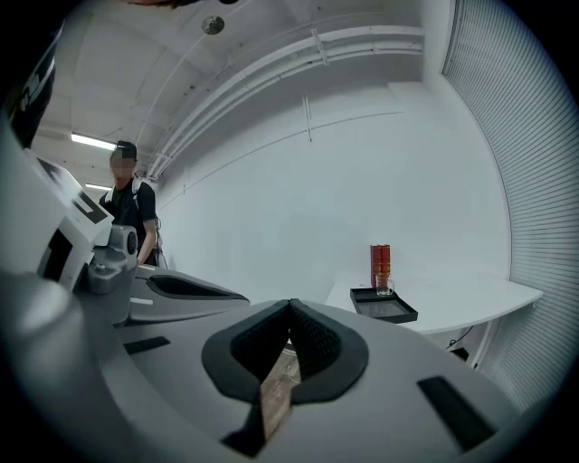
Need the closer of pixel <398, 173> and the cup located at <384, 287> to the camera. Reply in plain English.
Measured from the camera, the closer of pixel <398, 173> and the cup located at <384, 287> is the cup located at <384, 287>.
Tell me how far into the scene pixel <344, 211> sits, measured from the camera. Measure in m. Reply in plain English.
Looking through the camera, pixel <344, 211> is about 0.965 meters away.
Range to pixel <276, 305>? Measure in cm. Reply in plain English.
Pixel <276, 305> has a depth from the camera of 9.6 centimeters.
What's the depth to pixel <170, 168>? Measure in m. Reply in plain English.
Looking through the camera, pixel <170, 168> is about 2.731 meters away.
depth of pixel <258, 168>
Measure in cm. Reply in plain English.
Pixel <258, 168> sits 134.3 centimeters from the camera.
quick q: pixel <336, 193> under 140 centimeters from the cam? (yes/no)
yes
